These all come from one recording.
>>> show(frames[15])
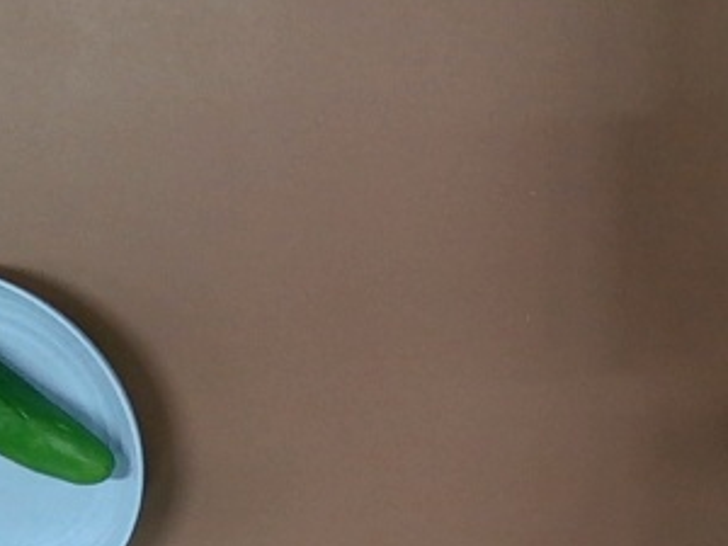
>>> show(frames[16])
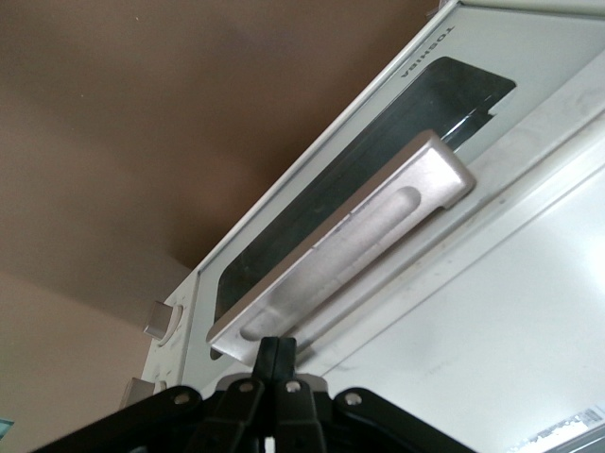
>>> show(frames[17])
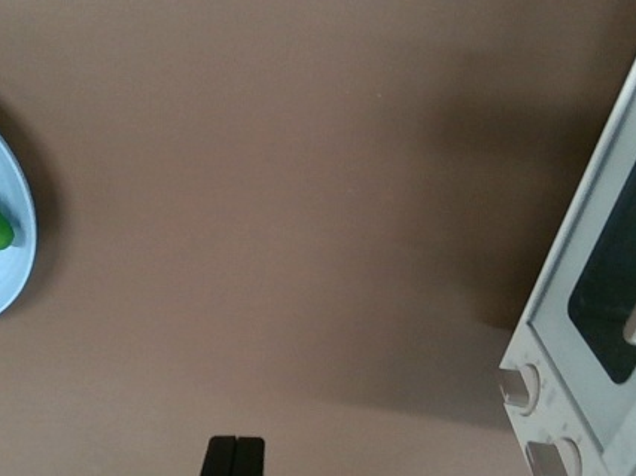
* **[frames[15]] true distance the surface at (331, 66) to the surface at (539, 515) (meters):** 0.290
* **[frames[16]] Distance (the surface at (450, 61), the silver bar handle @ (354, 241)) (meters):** 0.139
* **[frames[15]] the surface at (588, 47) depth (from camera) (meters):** 0.504
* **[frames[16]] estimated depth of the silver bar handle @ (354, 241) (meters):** 0.142
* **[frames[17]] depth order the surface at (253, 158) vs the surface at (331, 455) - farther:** surface at (331, 455)
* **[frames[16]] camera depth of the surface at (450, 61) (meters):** 0.210
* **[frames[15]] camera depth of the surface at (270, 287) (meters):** 0.559
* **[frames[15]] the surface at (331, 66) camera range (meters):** 0.529
